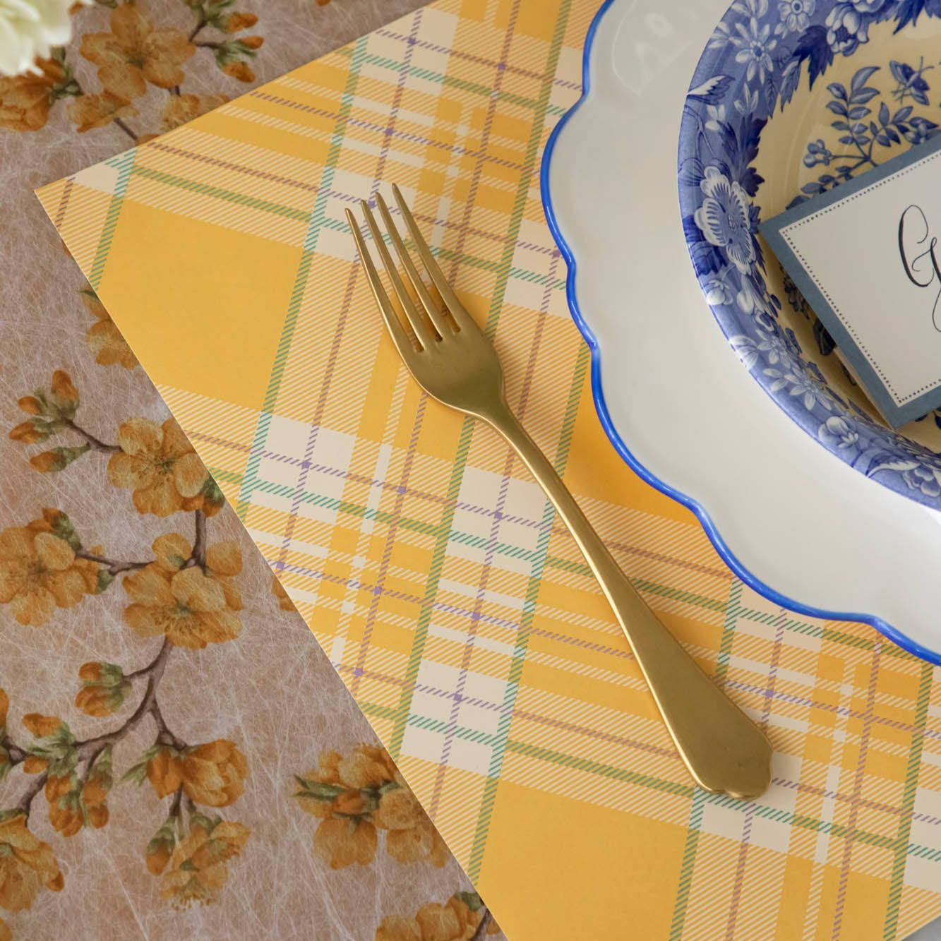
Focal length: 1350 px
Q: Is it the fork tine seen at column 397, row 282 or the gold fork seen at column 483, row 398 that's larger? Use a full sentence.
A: Physically, out of the gold fork seen at column 483, row 398 and the fork tine seen at column 397, row 282, the larger is the gold fork.
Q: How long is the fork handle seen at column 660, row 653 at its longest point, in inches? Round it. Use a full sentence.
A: Taking its longest dimension, the fork handle seen at column 660, row 653 measures about 5 inches.
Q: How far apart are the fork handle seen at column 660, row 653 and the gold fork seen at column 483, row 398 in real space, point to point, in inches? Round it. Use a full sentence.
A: The distance from the fork handle seen at column 660, row 653 to the gold fork seen at column 483, row 398 is 3 inches.
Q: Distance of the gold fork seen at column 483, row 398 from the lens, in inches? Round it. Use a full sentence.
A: From the viewpoint of this photo, the gold fork seen at column 483, row 398 is 15 inches away.
